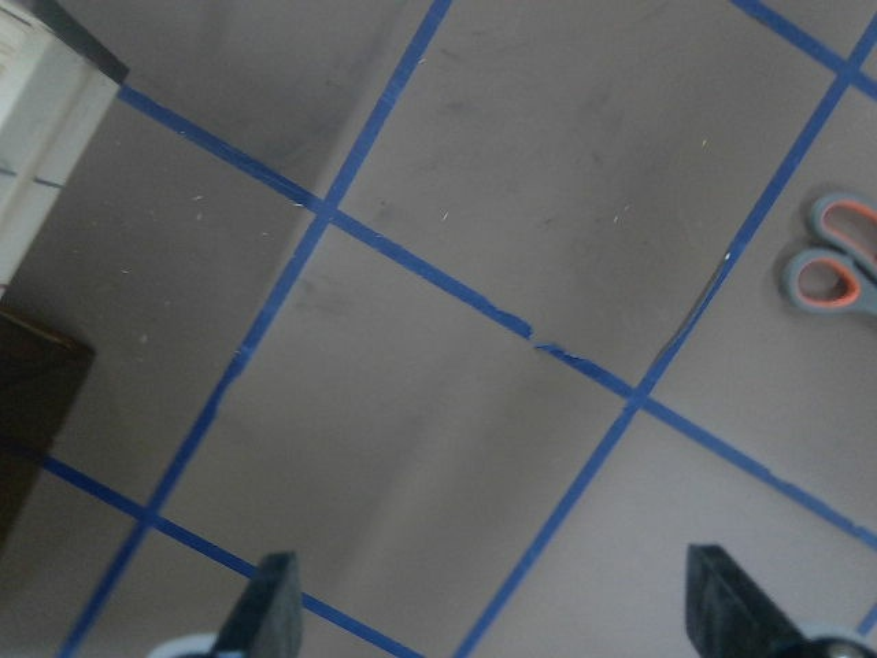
How big is the gap between the gripper tips and the handle at (857, 294)? Approx. 363mm
